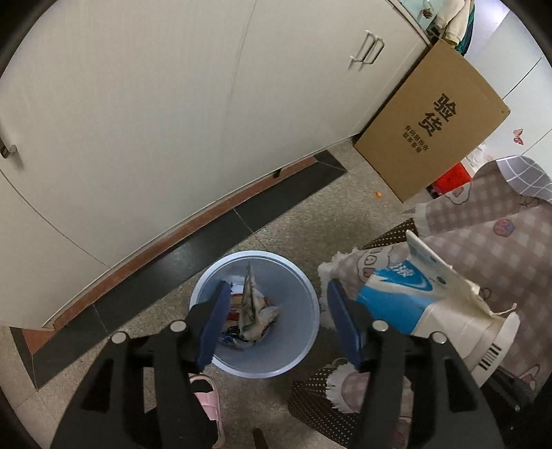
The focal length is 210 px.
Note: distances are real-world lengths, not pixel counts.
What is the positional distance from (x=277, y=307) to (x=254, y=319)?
0.247ft

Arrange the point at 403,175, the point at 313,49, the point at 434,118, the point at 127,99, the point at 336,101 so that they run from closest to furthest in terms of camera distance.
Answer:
the point at 127,99, the point at 313,49, the point at 336,101, the point at 434,118, the point at 403,175

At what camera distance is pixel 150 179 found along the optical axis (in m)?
0.34

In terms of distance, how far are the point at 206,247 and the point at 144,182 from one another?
34.7 cm

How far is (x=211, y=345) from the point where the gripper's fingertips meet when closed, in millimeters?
62

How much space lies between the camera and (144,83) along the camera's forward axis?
17.7 cm

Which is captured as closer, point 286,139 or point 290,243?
point 286,139

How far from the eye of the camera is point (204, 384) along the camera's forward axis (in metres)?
0.46

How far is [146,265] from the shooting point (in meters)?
0.57

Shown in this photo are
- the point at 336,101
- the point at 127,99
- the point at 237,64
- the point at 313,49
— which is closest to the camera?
the point at 127,99

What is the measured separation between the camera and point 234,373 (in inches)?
12.13

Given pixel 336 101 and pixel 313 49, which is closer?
pixel 313 49

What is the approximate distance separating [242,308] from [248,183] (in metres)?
0.40

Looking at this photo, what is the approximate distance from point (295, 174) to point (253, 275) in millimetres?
522

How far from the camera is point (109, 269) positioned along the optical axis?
0.45m

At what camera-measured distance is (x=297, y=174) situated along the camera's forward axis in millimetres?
884

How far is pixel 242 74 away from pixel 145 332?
0.68 meters

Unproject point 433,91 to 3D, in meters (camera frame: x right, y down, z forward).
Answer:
(0.693, -0.622, 0.592)

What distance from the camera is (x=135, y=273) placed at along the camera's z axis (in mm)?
545

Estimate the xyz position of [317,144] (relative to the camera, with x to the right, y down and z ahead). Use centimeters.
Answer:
(16.1, -35.1, 80.0)

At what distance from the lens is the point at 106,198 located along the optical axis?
0.28m

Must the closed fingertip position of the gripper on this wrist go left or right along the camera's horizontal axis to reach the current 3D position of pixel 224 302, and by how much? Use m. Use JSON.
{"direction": "left", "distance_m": 0.027}

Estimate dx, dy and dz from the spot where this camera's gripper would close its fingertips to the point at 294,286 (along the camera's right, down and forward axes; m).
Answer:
(0.038, 0.086, 0.323)

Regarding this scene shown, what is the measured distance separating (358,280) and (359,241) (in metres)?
0.58

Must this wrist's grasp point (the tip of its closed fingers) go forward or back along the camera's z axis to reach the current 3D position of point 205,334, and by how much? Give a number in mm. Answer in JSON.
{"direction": "back", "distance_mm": 57}

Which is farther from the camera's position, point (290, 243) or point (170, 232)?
point (290, 243)

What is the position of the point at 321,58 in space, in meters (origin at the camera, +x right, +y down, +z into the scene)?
(0.094, -0.374, 0.340)
